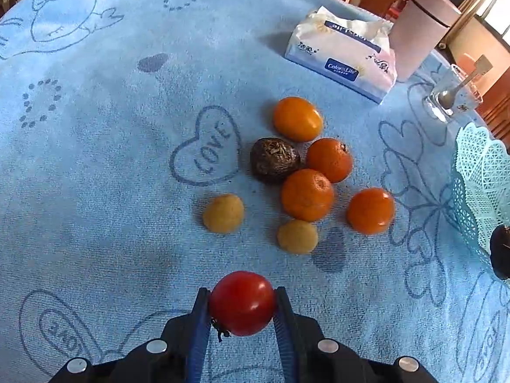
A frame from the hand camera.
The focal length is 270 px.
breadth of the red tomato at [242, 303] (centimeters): 3
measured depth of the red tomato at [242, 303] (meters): 0.10
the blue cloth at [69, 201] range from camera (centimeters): 18
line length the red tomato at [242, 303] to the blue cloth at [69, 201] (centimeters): 16
